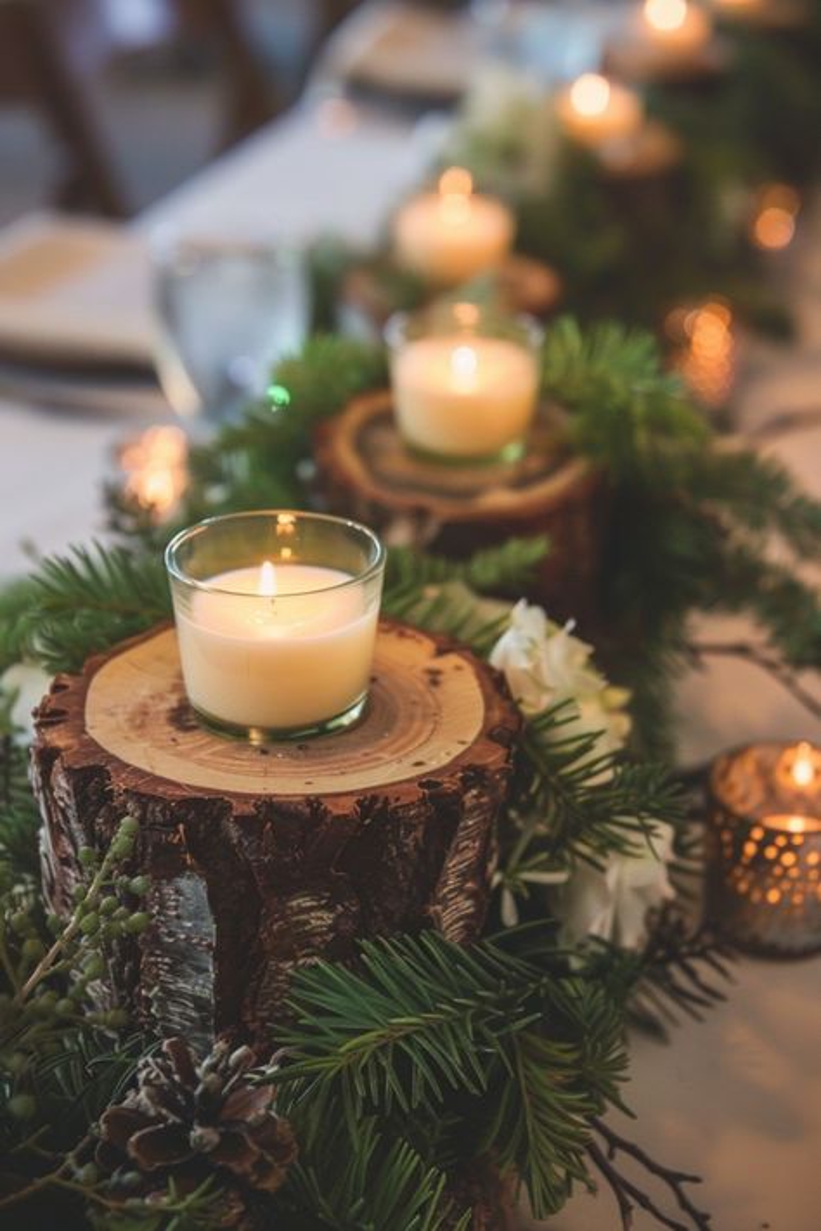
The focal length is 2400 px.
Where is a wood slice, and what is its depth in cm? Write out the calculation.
Location: (276, 823)
Opposite edges: (44, 857), (504, 788)
Size in the image = √((504 − 44)² + (857 − 788)²) = 465 px
Actual size ≈ 13.4 cm
Distance from the camera = focal length × actual size / size in the image = 2400 × 13.4 / 465 = 69.2 cm
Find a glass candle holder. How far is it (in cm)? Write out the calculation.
Location: (276, 620)
Opposite edges: (272, 511), (279, 738)
Size in the image = √((279 − 272)² + (738 − 511)²) = 227 px
Actual size ≈ 6.6 cm
Distance from the camera = focal length × actual size / size in the image = 2400 × 6.6 / 227 = 69.8 cm
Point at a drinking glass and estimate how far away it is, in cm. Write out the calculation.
Location: (224, 319)
Opposite edges: (203, 419), (239, 239)
Size in the image = √((239 − 203)² + (419 − 239)²) = 184 px
Actual size ≈ 8.7 cm
Distance from the camera = focal length × actual size / size in the image = 2400 × 8.7 / 184 = 113.5 cm
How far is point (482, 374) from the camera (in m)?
0.945
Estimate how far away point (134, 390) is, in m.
1.219
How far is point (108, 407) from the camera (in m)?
1.206
